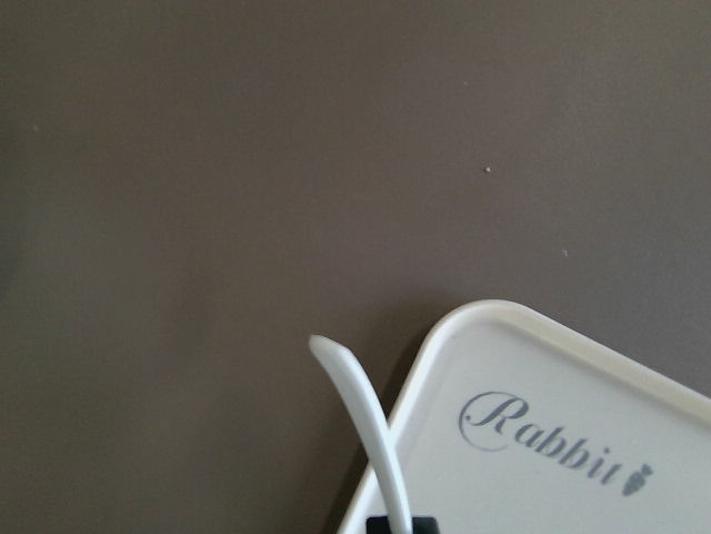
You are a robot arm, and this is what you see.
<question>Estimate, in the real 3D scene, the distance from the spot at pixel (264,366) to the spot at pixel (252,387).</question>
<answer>1.1 cm.</answer>
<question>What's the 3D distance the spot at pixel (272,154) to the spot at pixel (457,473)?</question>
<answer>16.7 cm.</answer>
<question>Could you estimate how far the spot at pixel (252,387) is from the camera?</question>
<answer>22.8 cm.</answer>
